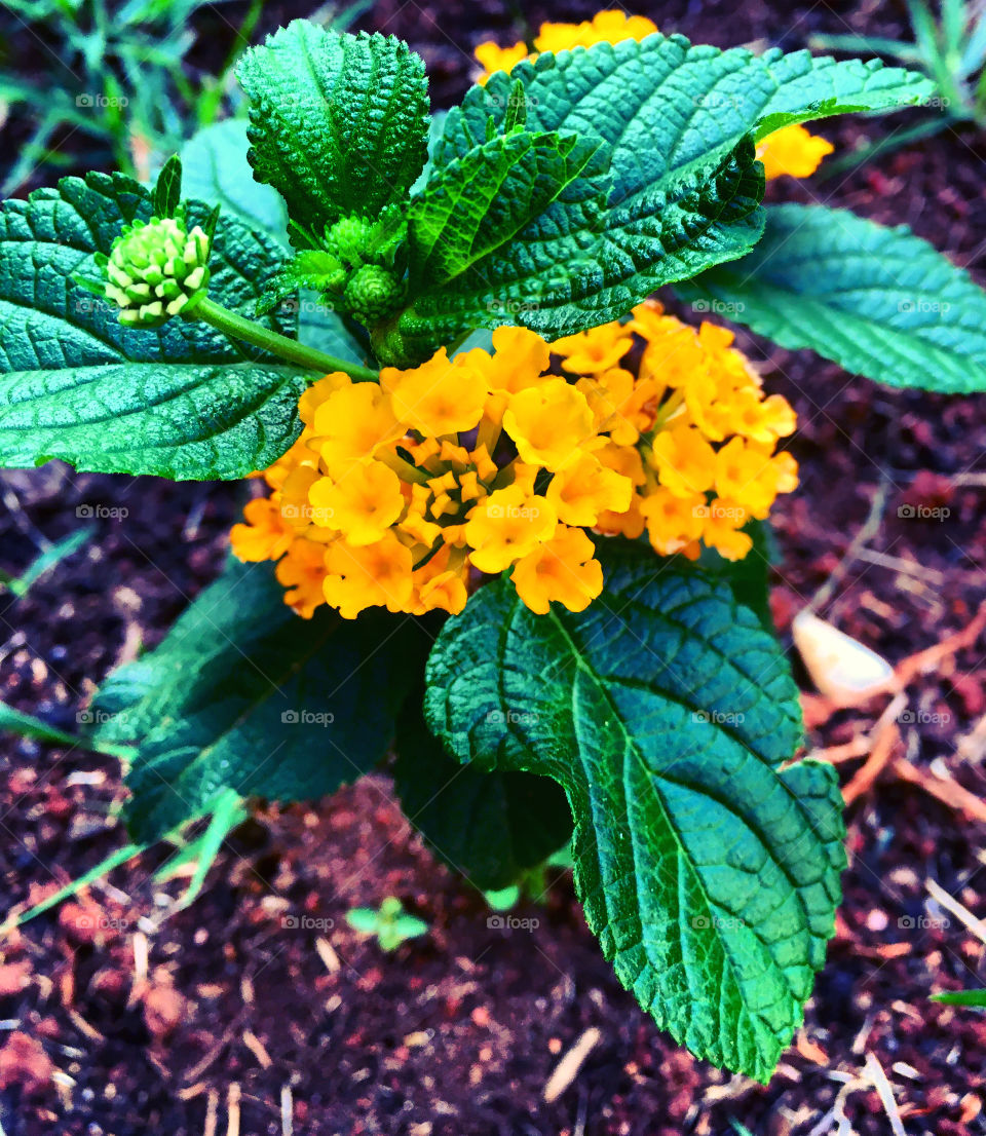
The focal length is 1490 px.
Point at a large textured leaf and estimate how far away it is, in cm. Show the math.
Location: (651, 176)
Opposite edges: (378, 335), (878, 63)
Span in pixels = √((878 − 378)² + (335 − 63)²) = 569 px
True span ≈ 6.2 cm
Distance = focal length × true span / span in pixels = 1490 × 6.2 / 569 = 16.2 cm
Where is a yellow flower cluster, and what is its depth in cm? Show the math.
Location: (518, 466)
Opposite edges: (232, 534), (791, 411)
Span in pixels = √((791 − 232)² + (534 − 411)²) = 572 px
True span ≈ 6.5 cm
Distance = focal length × true span / span in pixels = 1490 × 6.5 / 572 = 16.9 cm
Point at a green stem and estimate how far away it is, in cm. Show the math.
Location: (277, 342)
Opposite edges: (182, 312), (375, 381)
Span in pixels = √((375 − 182)² + (381 − 312)²) = 205 px
True span ≈ 2.1 cm
Distance = focal length × true span / span in pixels = 1490 × 2.1 / 205 = 15.3 cm
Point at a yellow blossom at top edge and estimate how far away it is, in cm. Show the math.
Location: (566, 39)
Opposite edges: (478, 60), (652, 21)
Span in pixels = √((652 − 478)² + (60 − 21)²) = 178 px
True span ≈ 2.4 cm
Distance = focal length × true span / span in pixels = 1490 × 2.4 / 178 = 20.1 cm
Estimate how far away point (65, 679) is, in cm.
25.2
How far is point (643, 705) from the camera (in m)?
0.179
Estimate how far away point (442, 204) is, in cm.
15.3
